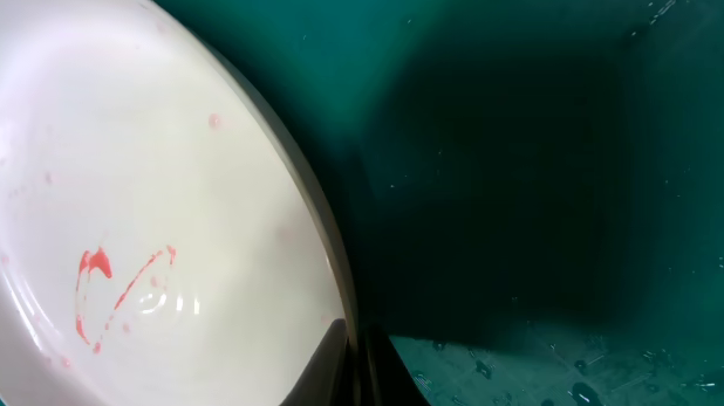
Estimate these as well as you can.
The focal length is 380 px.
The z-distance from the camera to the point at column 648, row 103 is 6.7 cm.
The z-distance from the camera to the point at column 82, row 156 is 11.5 cm.
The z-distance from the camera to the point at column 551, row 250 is 8.0 cm.
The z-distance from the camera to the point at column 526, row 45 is 7.2 cm.
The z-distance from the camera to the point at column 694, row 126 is 6.6 cm.
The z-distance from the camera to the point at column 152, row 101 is 9.9 cm.
